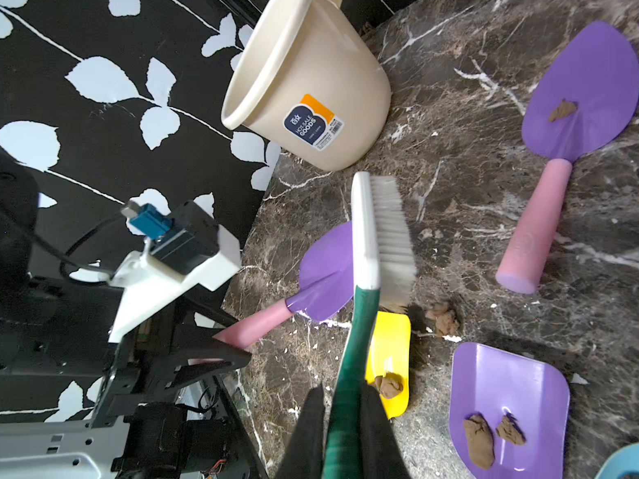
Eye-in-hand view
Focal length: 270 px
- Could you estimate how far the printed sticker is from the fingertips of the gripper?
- About 322 mm.
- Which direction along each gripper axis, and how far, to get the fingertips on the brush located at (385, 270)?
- Move 18 mm right, 28 mm up and 31 mm forward.
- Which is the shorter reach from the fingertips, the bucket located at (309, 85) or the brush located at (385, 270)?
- It would be the brush.
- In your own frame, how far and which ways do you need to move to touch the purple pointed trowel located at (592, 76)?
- 198 mm right, 100 mm up and 187 mm forward.
